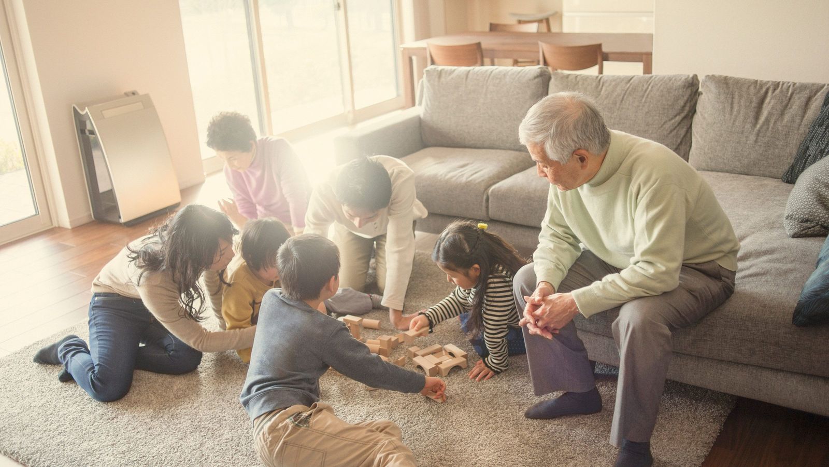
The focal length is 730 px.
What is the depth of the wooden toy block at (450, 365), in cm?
249.0
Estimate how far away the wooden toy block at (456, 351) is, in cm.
257.4
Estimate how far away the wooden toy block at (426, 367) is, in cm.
249.4
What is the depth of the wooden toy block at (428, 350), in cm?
260.4
